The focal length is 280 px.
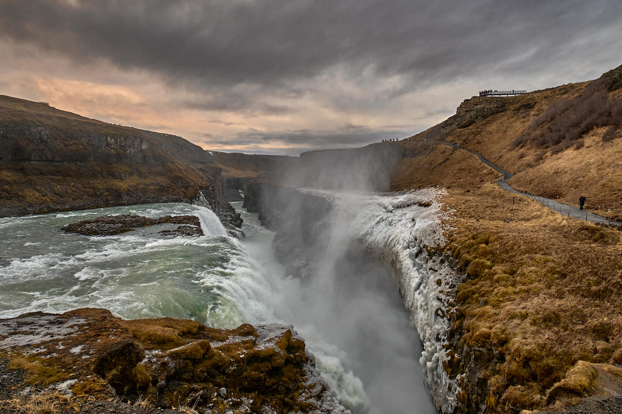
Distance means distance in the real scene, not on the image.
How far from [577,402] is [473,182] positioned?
38.6 meters

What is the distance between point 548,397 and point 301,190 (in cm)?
6411

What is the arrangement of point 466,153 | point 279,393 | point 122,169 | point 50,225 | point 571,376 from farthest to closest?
point 122,169, point 466,153, point 50,225, point 279,393, point 571,376

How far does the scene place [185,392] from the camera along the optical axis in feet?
29.4

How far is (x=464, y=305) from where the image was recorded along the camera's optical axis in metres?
13.1

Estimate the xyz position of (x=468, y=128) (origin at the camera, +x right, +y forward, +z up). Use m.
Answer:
(39.17, 68.41, 18.94)

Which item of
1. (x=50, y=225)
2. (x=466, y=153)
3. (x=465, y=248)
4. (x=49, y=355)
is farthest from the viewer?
(x=466, y=153)

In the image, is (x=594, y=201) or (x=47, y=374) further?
(x=594, y=201)

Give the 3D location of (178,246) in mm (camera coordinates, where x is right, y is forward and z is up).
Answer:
(-13771, 30777, -4409)

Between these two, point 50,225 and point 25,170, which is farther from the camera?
point 25,170

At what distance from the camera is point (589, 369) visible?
6917 millimetres

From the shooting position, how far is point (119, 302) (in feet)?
56.8

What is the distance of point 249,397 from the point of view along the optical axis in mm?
9898

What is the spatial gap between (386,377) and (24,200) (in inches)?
2414

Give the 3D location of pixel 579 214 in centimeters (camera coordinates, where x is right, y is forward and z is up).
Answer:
(1955, 1918, -60)

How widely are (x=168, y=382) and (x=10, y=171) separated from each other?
218ft

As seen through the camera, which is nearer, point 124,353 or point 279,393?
point 124,353

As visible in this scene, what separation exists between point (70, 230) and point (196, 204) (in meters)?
30.6

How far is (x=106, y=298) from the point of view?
1777 cm

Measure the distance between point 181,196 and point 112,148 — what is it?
24578 millimetres

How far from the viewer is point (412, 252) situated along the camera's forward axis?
66.2 ft

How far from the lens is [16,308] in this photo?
15.7 m

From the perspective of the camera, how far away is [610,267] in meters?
10.7
